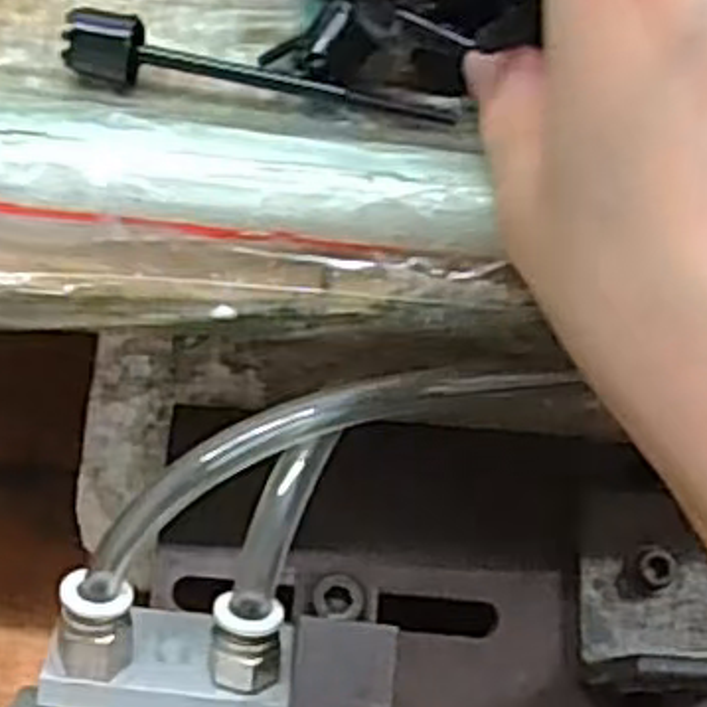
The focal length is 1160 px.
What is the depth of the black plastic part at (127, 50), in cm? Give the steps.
Edges: (61, 42), (456, 109)
Physical size ≈ 8.9 cm
Apparent size = √((456 − 61)² + (109 − 42)²) = 401 px
Depth = focal length × physical size / apparent size = 1160 × 8.9 / 401 = 25.7 cm
